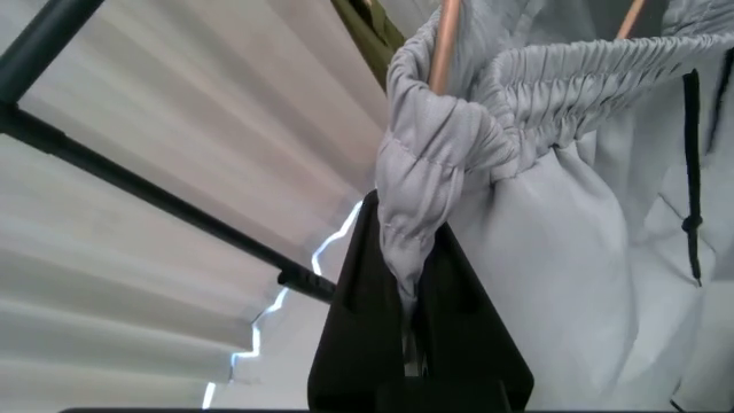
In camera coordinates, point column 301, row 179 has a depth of 1.37 m.
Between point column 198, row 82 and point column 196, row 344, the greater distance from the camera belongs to point column 196, row 344.
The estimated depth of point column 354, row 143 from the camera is 1.41 m.
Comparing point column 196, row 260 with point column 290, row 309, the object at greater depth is point column 290, row 309.
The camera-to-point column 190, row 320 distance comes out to 1.38 m.
